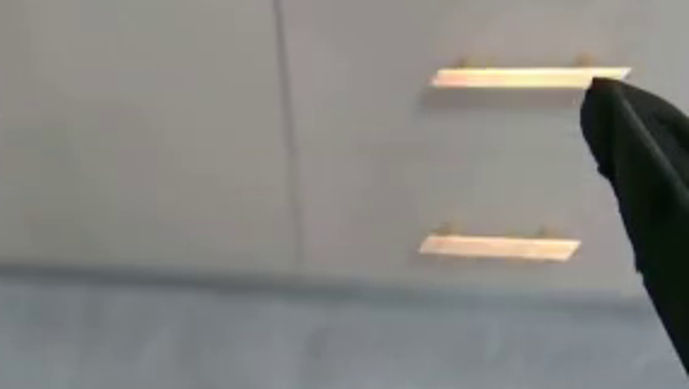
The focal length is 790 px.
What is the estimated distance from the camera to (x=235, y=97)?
2.430 feet

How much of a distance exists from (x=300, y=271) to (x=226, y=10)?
0.391 metres

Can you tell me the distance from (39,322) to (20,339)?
3.1 centimetres

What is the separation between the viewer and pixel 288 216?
877 millimetres

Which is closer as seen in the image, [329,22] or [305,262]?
[329,22]

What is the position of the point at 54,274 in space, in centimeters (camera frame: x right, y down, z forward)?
(-39.0, 10.8, 102.7)

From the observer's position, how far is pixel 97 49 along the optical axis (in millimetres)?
698

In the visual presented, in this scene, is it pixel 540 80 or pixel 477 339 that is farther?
pixel 477 339

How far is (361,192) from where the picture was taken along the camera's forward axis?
0.846 m

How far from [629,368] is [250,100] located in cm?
53.4

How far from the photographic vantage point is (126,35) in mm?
685

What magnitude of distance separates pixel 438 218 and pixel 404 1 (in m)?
0.291

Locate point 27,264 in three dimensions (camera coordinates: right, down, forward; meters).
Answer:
(-0.426, 0.096, 1.024)

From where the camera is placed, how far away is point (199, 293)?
39.73 inches

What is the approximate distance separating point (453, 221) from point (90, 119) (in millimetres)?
399

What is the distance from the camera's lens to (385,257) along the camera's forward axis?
3.060 ft

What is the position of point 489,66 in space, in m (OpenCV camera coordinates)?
(0.125, -0.114, 0.711)

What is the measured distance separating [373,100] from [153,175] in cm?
25.7

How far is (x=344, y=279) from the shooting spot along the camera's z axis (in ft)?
3.187

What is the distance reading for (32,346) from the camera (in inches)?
37.85

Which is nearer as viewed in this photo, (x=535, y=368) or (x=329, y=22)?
(x=329, y=22)
